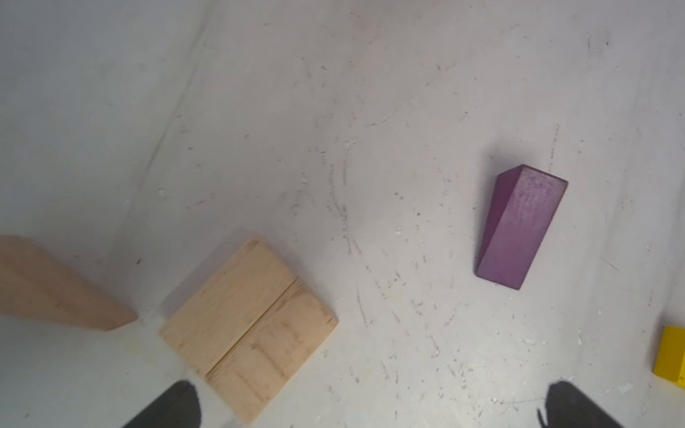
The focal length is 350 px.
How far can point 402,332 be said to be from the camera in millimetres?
193

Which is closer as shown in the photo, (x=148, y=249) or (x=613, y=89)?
(x=148, y=249)

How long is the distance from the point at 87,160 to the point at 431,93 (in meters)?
0.186

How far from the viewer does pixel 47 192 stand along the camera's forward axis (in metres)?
0.188

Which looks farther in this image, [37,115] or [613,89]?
[613,89]

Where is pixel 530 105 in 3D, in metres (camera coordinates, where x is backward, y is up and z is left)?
(-0.211, 0.064, -0.119)

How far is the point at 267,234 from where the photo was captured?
193 mm

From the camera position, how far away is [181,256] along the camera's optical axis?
0.621 ft

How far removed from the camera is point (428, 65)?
208mm

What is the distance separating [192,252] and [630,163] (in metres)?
0.269

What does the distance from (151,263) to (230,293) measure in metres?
0.047

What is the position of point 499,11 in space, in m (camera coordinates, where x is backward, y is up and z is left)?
(-0.215, 0.122, -0.102)

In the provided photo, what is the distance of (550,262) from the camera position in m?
0.202

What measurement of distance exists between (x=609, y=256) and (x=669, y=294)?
4.7 cm

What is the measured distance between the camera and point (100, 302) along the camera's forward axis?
0.578 feet

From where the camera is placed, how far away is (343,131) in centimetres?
20.1

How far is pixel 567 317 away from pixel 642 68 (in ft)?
0.551

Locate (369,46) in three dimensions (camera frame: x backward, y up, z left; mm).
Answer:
(-207, 93, -16)

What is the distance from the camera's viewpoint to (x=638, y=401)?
19.8 centimetres

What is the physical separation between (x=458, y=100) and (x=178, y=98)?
0.517ft
